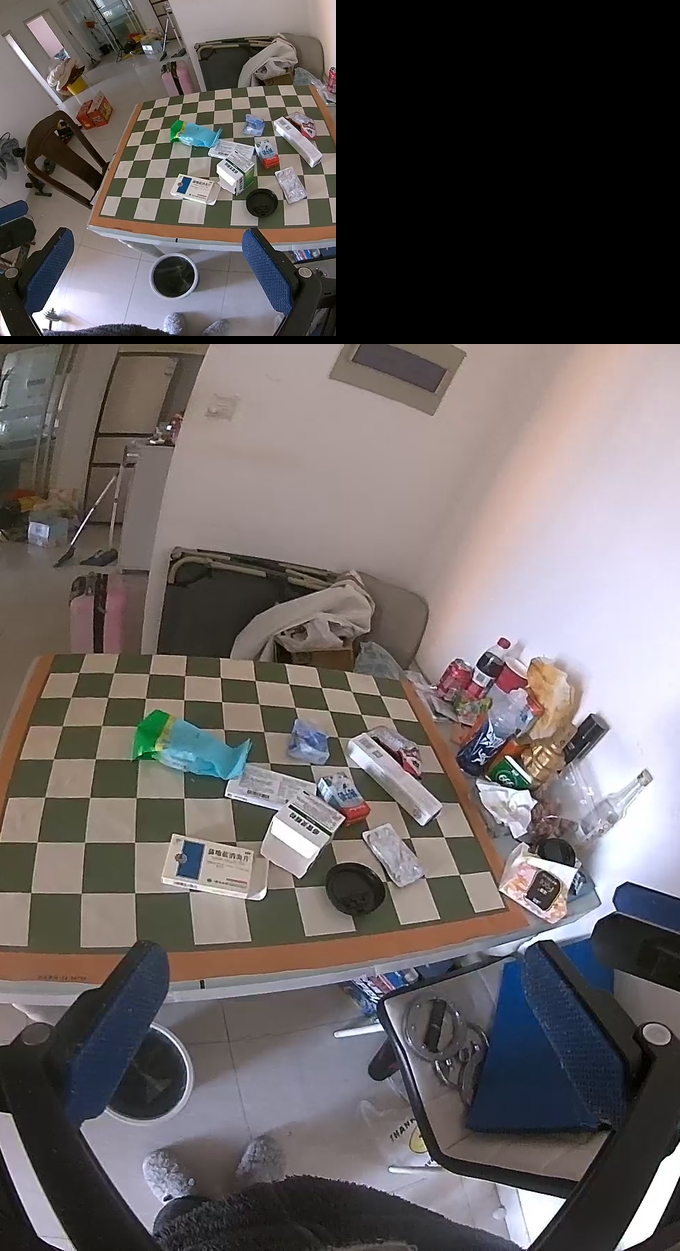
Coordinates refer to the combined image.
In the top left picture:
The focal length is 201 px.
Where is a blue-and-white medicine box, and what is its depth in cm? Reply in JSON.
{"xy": [192, 188], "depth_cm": 59.4}
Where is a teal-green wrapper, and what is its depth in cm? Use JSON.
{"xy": [192, 134], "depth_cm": 69.6}
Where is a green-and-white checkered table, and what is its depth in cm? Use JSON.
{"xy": [120, 215], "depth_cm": 64.4}
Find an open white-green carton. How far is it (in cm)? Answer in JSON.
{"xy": [234, 171], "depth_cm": 49.2}
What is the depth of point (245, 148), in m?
0.617
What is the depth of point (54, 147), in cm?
99.9
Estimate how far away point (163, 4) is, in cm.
300.4
